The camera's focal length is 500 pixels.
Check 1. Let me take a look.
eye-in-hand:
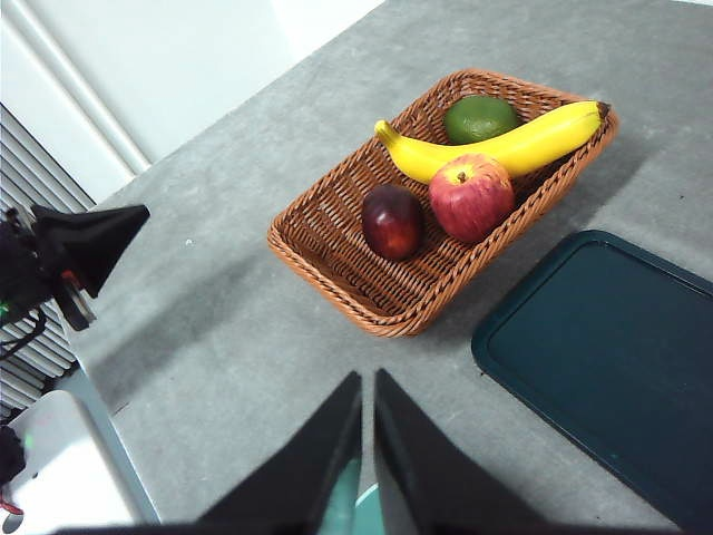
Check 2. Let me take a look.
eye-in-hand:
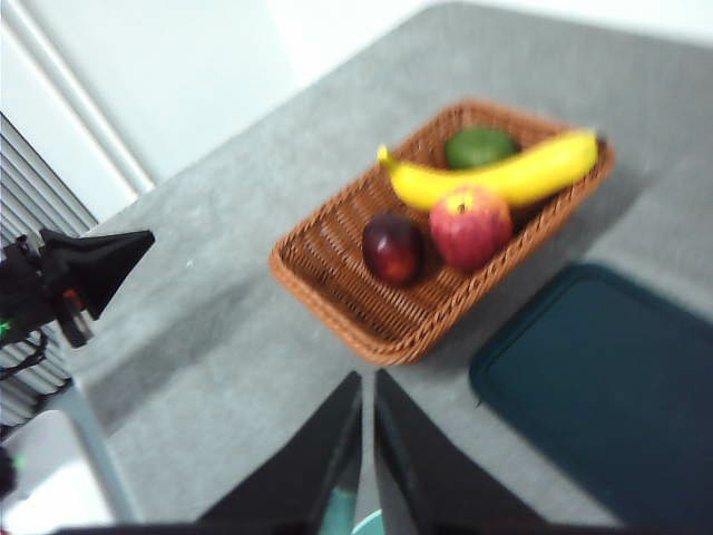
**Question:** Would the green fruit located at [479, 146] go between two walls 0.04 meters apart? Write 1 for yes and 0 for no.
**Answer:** 0

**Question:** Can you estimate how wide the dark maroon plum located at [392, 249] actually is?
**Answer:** Approx. 0.053 meters.

